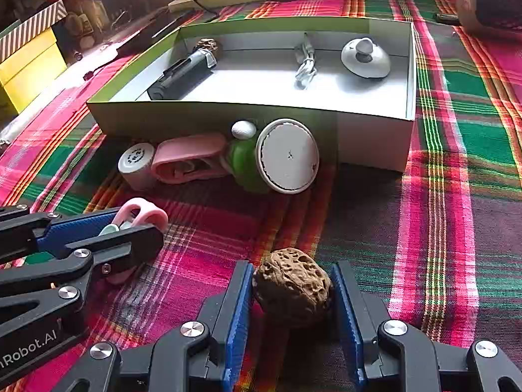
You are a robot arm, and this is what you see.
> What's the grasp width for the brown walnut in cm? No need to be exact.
3 cm
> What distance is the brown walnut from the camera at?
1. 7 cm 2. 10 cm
2. 10 cm
